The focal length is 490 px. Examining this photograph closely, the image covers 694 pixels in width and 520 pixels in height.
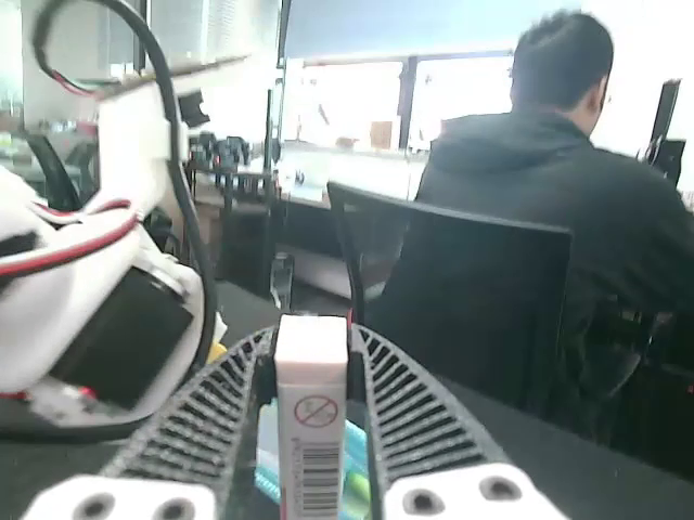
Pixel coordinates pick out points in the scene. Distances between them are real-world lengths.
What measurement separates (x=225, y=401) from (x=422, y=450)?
4.2cm

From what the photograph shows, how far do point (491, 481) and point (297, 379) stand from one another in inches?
2.26

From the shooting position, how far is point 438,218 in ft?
2.433

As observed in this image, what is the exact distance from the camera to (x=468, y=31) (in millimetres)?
2352

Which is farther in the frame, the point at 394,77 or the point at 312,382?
the point at 394,77

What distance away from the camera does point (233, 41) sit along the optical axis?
2978 millimetres

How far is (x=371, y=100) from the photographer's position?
272.0 centimetres

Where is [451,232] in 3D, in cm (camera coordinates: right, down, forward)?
(14.6, -4.2, 73.6)

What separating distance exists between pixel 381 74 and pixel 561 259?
88.72 inches

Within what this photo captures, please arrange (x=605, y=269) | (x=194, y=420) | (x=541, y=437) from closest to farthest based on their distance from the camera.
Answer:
(x=194, y=420), (x=541, y=437), (x=605, y=269)

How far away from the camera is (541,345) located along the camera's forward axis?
72.3cm

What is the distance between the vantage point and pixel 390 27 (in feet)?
8.593

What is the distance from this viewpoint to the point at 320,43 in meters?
2.918

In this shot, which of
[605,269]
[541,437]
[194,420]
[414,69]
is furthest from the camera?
[414,69]

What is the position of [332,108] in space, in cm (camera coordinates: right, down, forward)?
(-13.2, -90.3, 290.9)

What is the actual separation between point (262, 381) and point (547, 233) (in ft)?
1.994

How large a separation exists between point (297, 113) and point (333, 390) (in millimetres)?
3111

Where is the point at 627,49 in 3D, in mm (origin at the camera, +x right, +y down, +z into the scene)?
(1021, -792, 1834)

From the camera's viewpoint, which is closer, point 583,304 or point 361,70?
point 583,304

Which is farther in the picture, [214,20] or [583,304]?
[214,20]

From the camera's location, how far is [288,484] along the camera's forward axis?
0.479 feet

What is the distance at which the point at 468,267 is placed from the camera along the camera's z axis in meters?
0.738

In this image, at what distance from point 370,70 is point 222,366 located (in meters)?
2.810
